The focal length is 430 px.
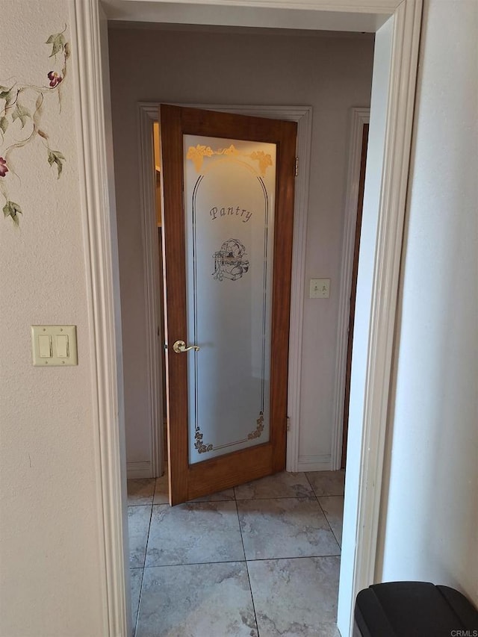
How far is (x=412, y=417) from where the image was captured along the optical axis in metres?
1.25

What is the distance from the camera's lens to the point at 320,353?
8.51 ft

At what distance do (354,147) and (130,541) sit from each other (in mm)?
2358

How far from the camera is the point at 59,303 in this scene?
4.00ft

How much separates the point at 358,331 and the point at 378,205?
0.41m

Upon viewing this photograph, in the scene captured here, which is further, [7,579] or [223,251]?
[223,251]

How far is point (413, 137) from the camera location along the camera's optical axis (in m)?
1.22

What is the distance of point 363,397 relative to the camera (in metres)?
1.39

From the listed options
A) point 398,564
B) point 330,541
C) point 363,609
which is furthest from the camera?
point 330,541

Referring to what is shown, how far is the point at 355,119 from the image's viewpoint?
91.7 inches

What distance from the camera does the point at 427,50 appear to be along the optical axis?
1.15 m

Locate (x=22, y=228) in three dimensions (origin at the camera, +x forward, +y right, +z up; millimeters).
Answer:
(1176, -592, 245)

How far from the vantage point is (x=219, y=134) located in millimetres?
2135

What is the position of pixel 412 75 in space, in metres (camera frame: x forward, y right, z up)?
(1.19, 0.48, 0.67)

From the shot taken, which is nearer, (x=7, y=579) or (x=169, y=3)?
(x=169, y=3)

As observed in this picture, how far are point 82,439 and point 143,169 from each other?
1498mm

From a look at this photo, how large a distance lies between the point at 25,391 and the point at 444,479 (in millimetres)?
1170

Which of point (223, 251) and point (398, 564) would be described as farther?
point (223, 251)

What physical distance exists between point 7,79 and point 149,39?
52.5 inches

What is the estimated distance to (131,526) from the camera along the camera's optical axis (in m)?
2.21

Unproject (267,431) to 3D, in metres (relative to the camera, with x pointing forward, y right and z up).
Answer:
(2.61, 0.17, -0.68)

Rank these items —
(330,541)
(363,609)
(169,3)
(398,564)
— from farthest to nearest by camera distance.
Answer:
(330,541), (398,564), (169,3), (363,609)

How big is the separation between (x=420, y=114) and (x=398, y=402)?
0.84 m
